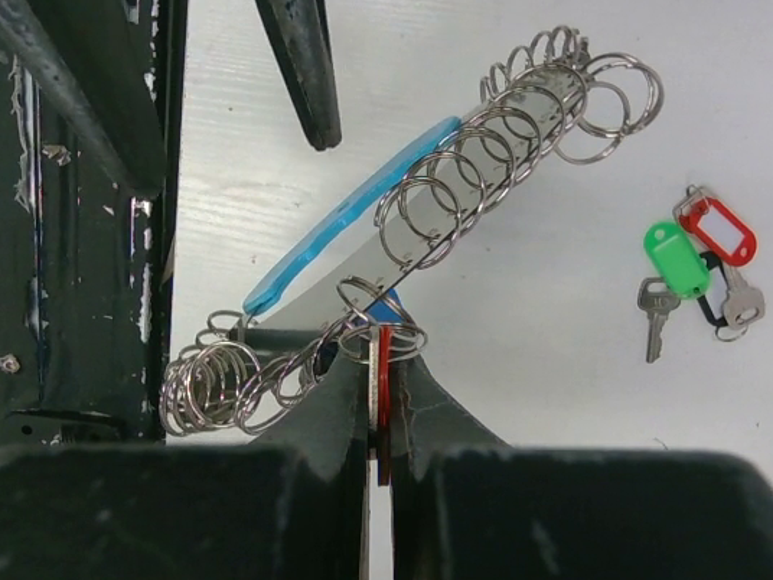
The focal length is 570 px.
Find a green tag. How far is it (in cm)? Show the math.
Pixel: (669, 248)
Endpoints: (655, 226), (699, 295)
Span in the image = √((699 − 655)² + (295 − 226)²) = 82 px
Physical span ≈ 4.8 cm
Depth = focal length × physical span / span in the image = 570 × 4.8 / 82 = 33.4 cm
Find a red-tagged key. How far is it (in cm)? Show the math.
Pixel: (704, 218)
Endpoints: (704, 243), (731, 211)
Span in the image = √((731 − 704)² + (243 − 211)²) = 42 px
Physical span ≈ 2.3 cm
Depth = focal length × physical span / span in the image = 570 × 2.3 / 42 = 31.2 cm
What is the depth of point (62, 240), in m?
0.306
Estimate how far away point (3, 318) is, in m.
0.315
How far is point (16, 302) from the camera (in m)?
0.313
